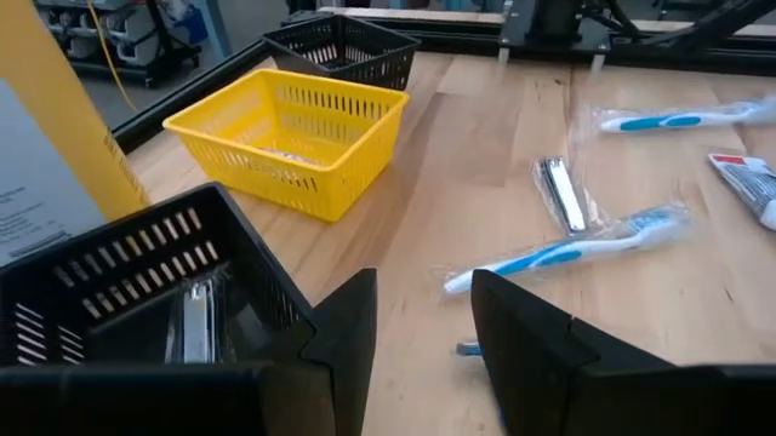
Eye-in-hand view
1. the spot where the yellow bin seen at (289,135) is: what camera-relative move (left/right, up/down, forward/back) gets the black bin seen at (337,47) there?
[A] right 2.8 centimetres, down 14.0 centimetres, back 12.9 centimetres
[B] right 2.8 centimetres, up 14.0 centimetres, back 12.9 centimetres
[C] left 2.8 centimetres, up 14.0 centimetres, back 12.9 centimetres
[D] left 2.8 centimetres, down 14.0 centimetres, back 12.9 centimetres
D
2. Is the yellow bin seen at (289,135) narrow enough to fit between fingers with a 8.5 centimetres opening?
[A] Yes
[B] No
B
